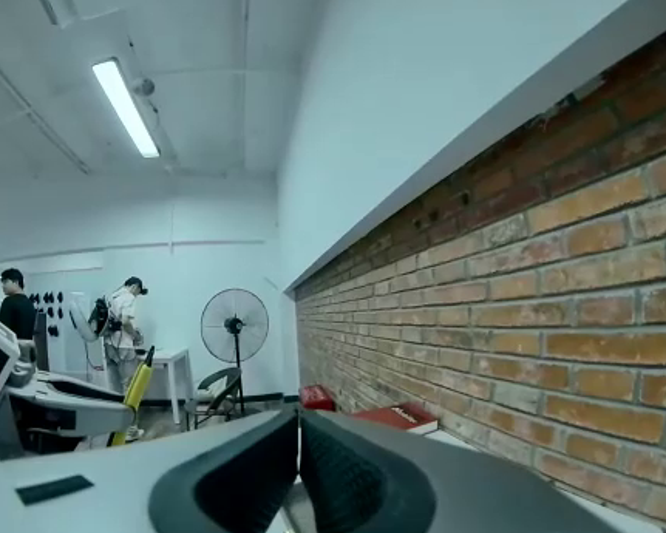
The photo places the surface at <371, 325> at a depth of 0.99 m.
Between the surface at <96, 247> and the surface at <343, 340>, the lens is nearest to the surface at <343, 340>.
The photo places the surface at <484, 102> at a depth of 0.33 m.
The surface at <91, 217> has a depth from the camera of 2.25 m.
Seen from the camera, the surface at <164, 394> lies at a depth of 2.07 m.
